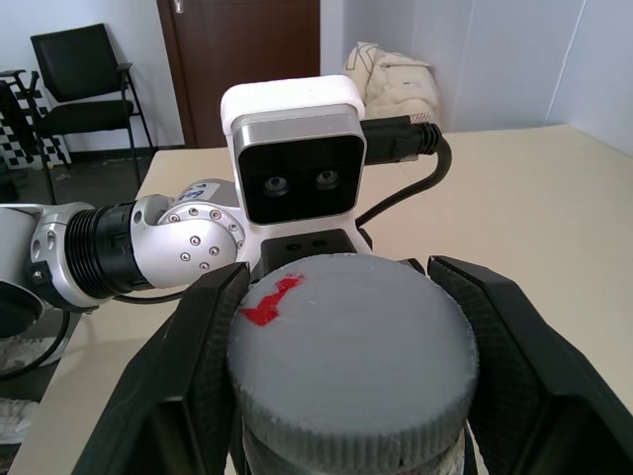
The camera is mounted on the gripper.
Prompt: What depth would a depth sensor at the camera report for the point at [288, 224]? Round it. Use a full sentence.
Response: The point at [288, 224] appears at a camera distance of 0.16 meters.

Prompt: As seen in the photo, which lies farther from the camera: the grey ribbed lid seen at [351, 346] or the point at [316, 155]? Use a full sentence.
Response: Measured from the camera, the farther of the grey ribbed lid seen at [351, 346] and the point at [316, 155] is the point at [316, 155].

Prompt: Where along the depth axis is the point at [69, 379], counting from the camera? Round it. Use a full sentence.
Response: The point at [69, 379] has a depth from the camera of 0.30 meters.

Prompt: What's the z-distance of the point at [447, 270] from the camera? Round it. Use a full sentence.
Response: The scene depth at the point at [447, 270] is 0.09 meters.

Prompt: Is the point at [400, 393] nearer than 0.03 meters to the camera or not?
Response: No

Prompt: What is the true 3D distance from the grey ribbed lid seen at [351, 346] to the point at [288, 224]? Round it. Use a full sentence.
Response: Measured point to point, the grey ribbed lid seen at [351, 346] and the point at [288, 224] are 0.09 meters apart.

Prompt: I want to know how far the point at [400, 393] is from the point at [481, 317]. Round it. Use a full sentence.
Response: The Euclidean distance from the point at [400, 393] to the point at [481, 317] measures 0.02 meters.

